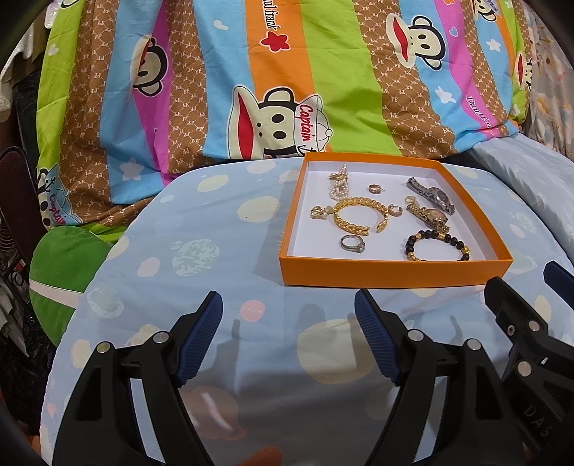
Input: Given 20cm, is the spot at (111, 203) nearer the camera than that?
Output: no
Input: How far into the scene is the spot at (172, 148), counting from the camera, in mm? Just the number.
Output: 446
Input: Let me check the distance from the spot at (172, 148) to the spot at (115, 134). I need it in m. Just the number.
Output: 0.15
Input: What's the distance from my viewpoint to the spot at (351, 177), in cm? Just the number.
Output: 30
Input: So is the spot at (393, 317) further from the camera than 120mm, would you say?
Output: no
